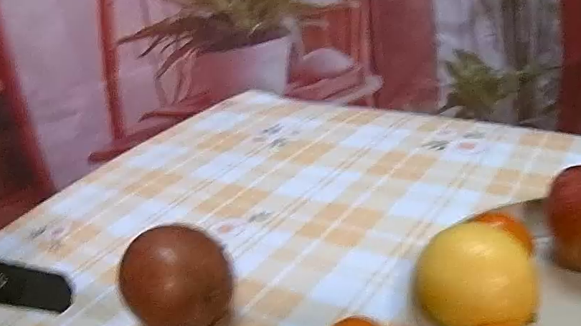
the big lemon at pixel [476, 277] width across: 5.8 centimetres
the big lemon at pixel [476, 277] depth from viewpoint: 23.9 centimetres
